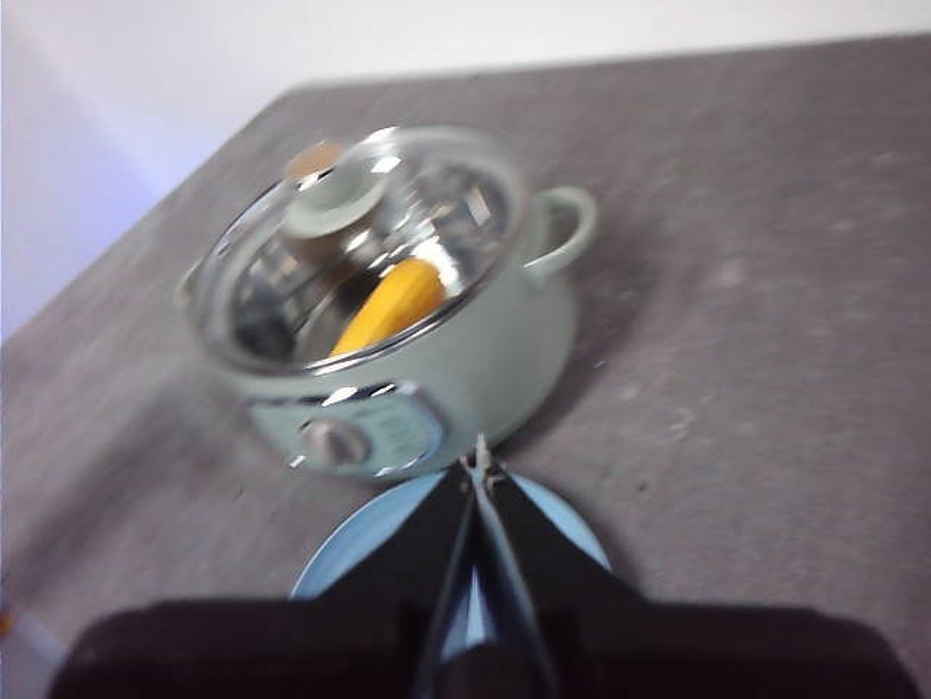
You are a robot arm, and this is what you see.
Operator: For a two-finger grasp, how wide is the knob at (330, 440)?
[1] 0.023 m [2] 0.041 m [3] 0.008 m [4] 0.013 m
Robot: 2
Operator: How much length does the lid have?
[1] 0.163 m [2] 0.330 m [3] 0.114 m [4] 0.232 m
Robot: 4
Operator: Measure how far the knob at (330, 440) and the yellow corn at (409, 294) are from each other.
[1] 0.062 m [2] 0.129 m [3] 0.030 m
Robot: 2
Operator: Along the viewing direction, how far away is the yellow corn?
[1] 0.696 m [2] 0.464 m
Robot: 2
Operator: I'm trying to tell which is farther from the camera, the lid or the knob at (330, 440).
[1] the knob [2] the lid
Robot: 2
